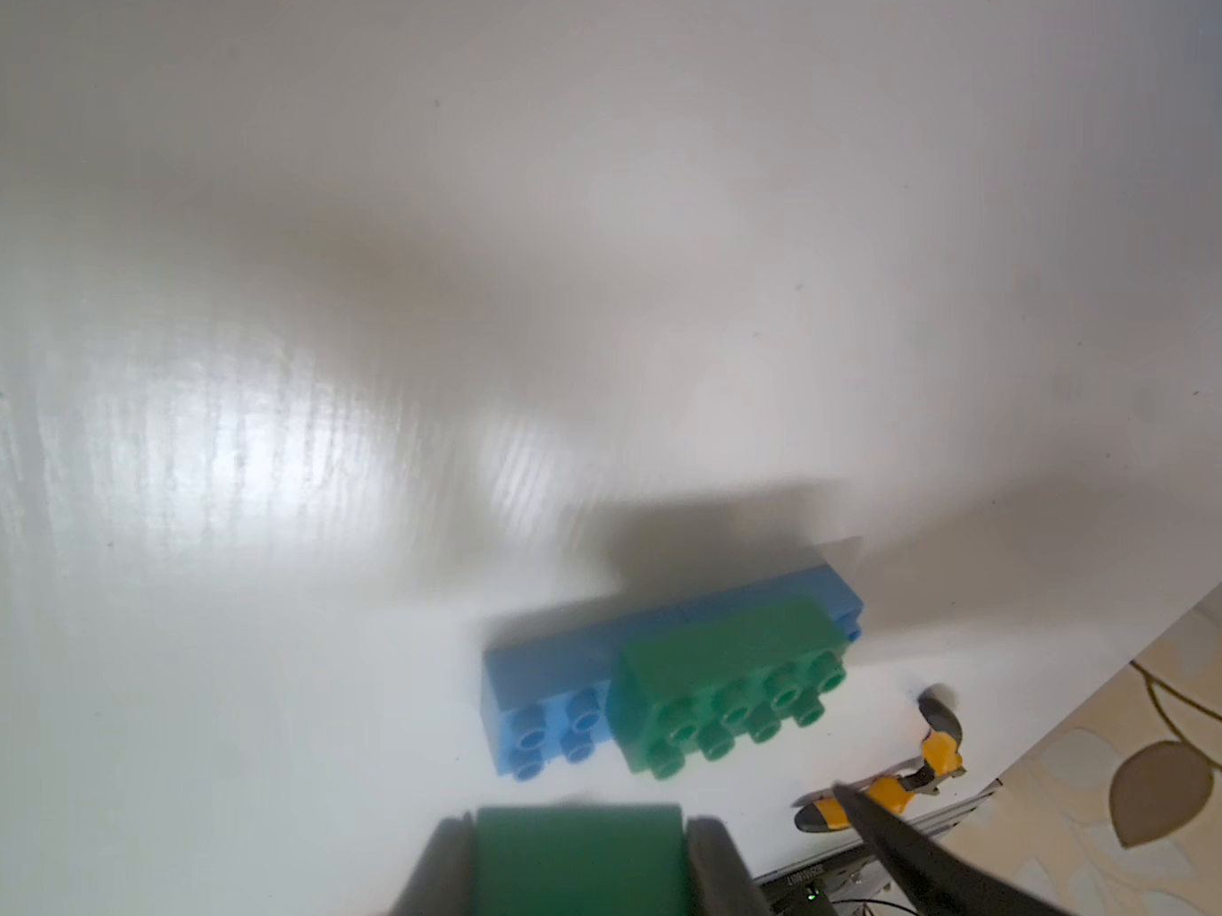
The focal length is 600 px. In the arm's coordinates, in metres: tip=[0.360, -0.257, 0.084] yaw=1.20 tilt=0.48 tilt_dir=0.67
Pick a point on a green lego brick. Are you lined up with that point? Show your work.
Green lego brick: at (579, 893)
Going straight down, the gripper lands at: (584, 849)
Gap right in the image ≈ -0.005 m
Gap up in the image ≈ 0.012 m (as if seen from straight overhead; perspective puts the point's pixel below the landing spot)
Image right, in the arm's axes = (cos(yaw), sin(yaw)) = (cos(1.20), sin(1.20)) = (0.362, 0.932)
Image up, in the arm's axes = (-sin(yaw), cos(yaw)) = (-0.932, 0.362)
Move = gap right × image right + gap up × image up = -0.005 × (0.362, 0.932) + 0.012 × (-0.932, 0.362) = (-0.013, 0.000) m
Target = tip + move = (0.360, -0.257) + (-0.013, 0.000) = (0.347, -0.257) m
Distance to move = √((-0.013)² + 0.000²) = 0.013 m
Lined up (within 0.02 m)? 0.013 < 0.02, so yes
